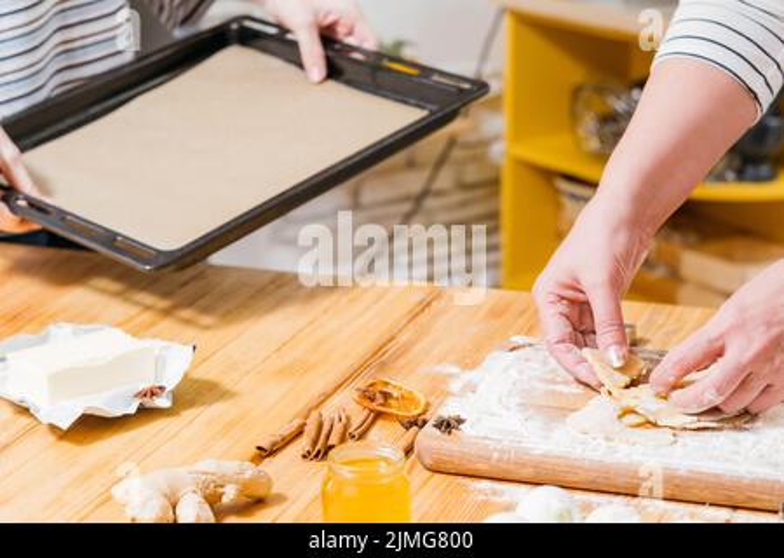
### does the butter block sit further than 3 m away from the lens
(Y/N)
N

### does pixel (549, 335) sit further than 4 m away from the lens
(Y/N)
N

### Tell me the distance from the viewpoint to the ginger root. Report lengths in meters. Roughly is fine.
roughly 1.4 m

### What's the camera depth reading for the glass jar of honey? Report lengths in meters. Roughly is fine.
roughly 1.4 m

### How far away does pixel (86, 175) sit from the point where this was shot? Report lengths in meters. Roughly is fine.
roughly 1.8 m

### Please compute the straight-line distance between the glass jar of honey at (366, 485) and the butter block at (81, 367). Report lengths in meters. Roughly is fine.
roughly 0.3 m

### What distance is pixel (324, 110) from the camera at? Report lengths in meters. Roughly is fine.
roughly 1.9 m

### What's the camera's distance to pixel (25, 450)? Report lengths in meters. Roughly is fine.
roughly 1.5 m

